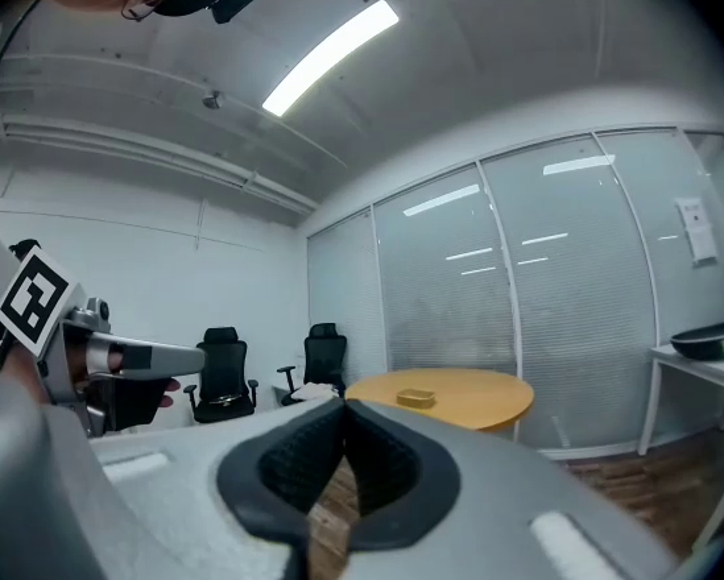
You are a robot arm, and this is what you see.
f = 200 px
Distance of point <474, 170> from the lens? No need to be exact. 5 feet
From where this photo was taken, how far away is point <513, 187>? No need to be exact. 4 feet
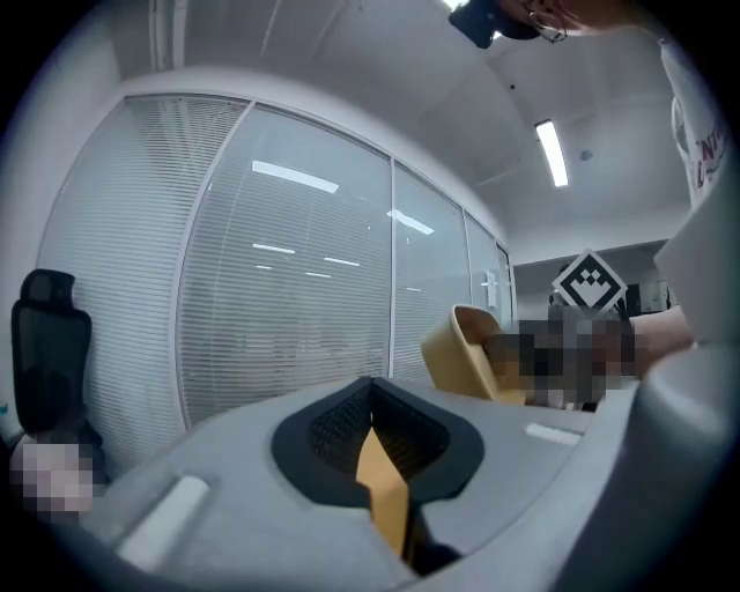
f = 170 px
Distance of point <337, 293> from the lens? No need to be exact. 3 feet
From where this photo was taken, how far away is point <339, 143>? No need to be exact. 3 feet
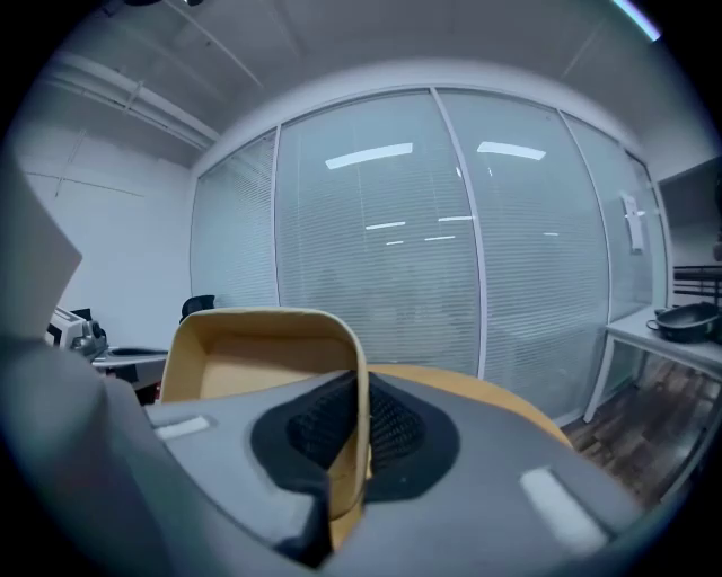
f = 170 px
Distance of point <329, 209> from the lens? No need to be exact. 3 feet
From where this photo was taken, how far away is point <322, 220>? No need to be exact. 3 feet
